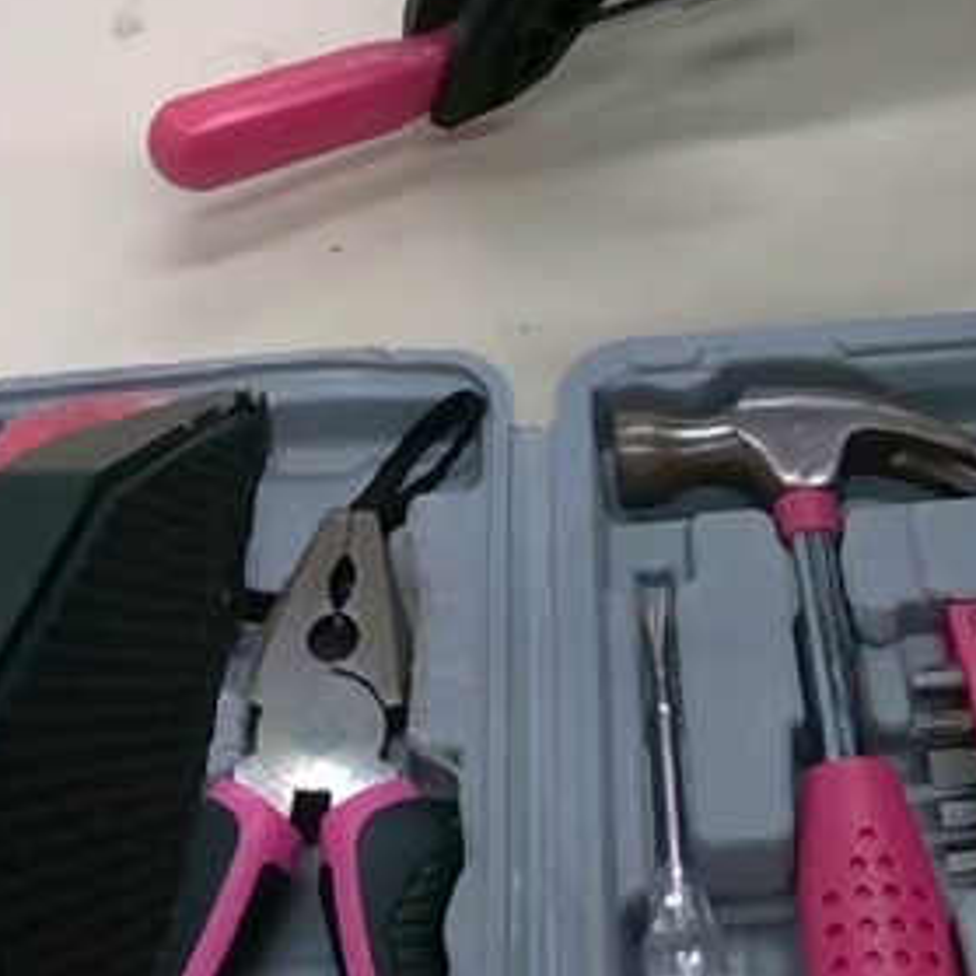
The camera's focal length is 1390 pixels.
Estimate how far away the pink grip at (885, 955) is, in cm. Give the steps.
True size ≈ 2.1 cm
Endpoints: (805, 964), (951, 948)
Apparent size = √((951 - 805)² + (964 - 948)²) = 147 px
Distance = focal length · true size / apparent size = 1390 · 2.1 / 147 = 19.9 cm
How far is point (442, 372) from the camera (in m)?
0.28
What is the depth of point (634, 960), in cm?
20.3
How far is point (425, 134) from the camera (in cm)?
34.6
